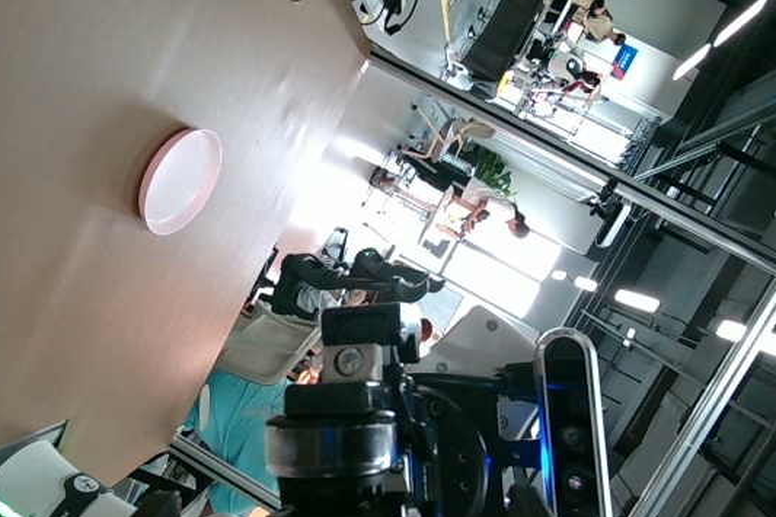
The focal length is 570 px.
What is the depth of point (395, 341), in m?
0.253
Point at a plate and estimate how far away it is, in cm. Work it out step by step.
Pixel: (181, 176)
Edges: (153, 232), (204, 130)
Apparent size = √((204 - 153)² + (232 - 130)²) = 114 px
Physical size ≈ 17.6 cm
Depth = focal length · physical size / apparent size = 570 · 17.6 / 114 = 88.0 cm
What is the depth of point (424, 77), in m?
1.335
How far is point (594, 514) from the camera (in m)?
0.251
